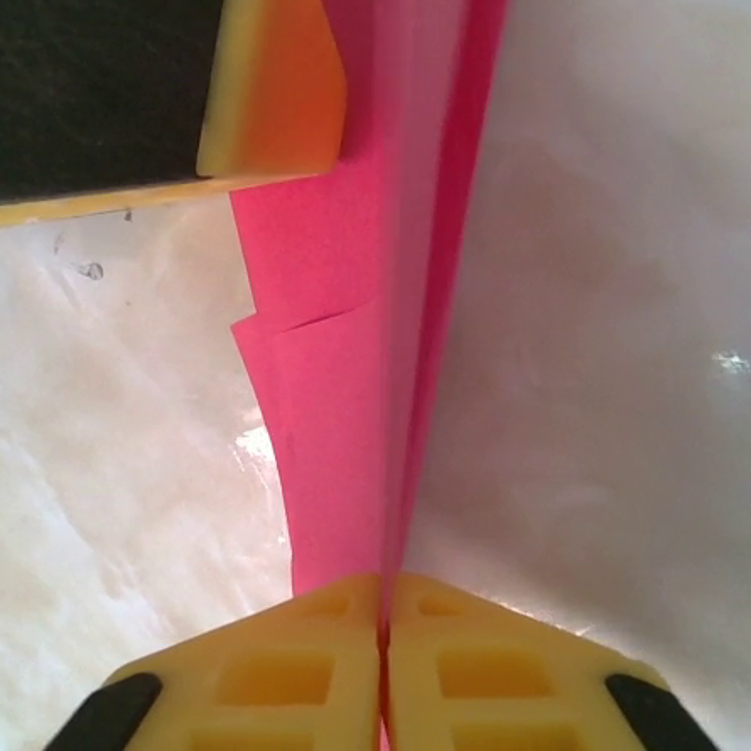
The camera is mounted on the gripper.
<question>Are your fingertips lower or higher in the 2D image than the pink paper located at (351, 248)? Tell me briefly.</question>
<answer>The fingertips are lower in the 2D image.</answer>
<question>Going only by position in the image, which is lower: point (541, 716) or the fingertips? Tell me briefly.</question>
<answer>Point (541, 716) is lower in the image.</answer>
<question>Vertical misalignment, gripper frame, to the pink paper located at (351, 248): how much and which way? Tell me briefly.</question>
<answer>Move 4.0 cm up.</answer>
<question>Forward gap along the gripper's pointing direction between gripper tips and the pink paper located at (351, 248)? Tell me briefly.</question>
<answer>3.9 cm in the pointing direction.</answer>
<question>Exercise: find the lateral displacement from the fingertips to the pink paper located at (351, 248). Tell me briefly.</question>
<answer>Maybe 0.6 cm to the left.</answer>
